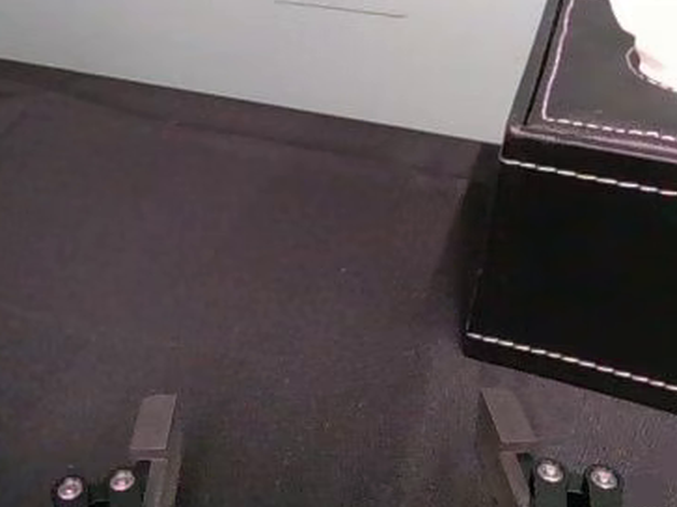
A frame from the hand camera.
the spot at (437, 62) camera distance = 634 millimeters
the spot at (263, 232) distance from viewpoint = 324 millimeters
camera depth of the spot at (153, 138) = 378 millimeters
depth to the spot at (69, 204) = 334 millimeters
